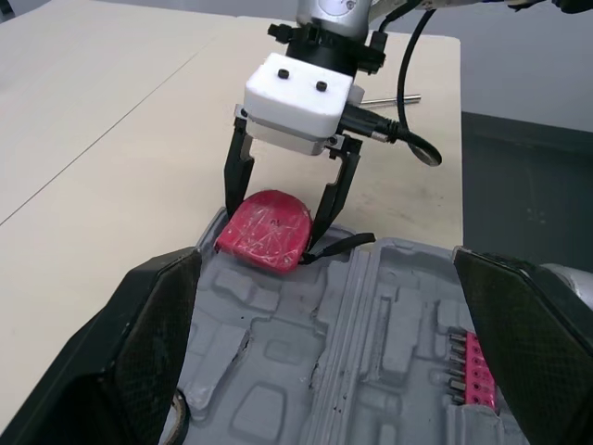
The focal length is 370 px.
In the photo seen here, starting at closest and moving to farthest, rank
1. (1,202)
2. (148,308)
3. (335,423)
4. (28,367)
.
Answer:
(148,308) → (335,423) → (28,367) → (1,202)

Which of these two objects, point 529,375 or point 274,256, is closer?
point 529,375

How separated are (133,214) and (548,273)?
32.0 centimetres

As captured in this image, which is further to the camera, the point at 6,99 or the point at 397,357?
the point at 6,99

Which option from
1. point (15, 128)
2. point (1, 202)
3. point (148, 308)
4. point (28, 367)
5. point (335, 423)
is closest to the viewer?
point (148, 308)

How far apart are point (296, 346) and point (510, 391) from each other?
0.171 metres

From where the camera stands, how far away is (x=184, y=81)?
50.1 cm

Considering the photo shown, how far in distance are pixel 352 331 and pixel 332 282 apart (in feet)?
0.134

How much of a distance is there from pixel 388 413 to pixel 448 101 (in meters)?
0.391

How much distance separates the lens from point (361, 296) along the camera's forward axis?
0.246 metres

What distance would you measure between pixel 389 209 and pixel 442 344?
13.1 cm

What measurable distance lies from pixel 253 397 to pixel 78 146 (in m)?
0.339

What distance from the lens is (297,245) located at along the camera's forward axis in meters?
0.250

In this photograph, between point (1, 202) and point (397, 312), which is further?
point (1, 202)

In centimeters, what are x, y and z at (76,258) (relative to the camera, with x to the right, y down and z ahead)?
(-17.9, 2.8, 29.0)

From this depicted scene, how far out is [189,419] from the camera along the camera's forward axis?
20.4 cm

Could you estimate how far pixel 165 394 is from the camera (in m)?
0.072

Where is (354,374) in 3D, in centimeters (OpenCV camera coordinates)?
(3.2, 8.7, 21.1)

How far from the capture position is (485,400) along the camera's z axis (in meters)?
0.204

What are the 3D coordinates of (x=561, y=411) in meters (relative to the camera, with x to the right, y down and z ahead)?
(0.046, 0.033, 0.063)

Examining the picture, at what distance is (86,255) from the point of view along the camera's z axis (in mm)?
292

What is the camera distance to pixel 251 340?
23.7 cm

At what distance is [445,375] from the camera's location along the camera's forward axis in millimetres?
223
